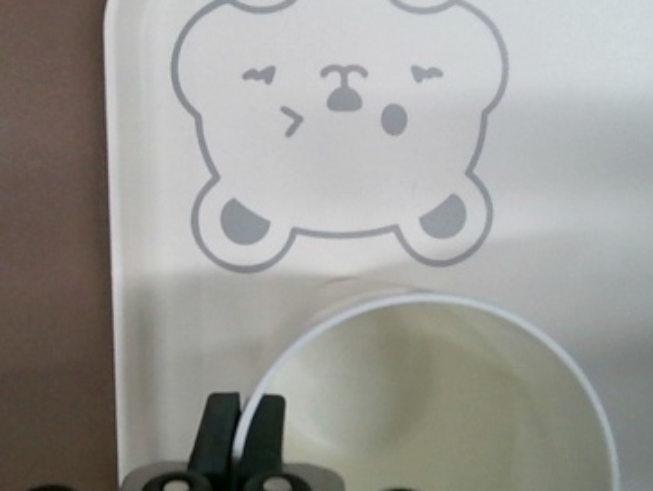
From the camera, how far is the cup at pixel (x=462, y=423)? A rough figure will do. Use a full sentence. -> The cup at pixel (x=462, y=423) lies at roughly 21 cm from the camera.
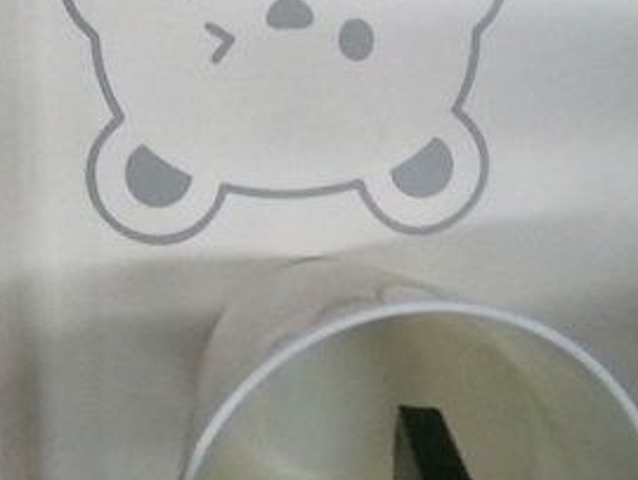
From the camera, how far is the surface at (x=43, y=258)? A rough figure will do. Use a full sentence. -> The surface at (x=43, y=258) lies at roughly 21 cm from the camera.
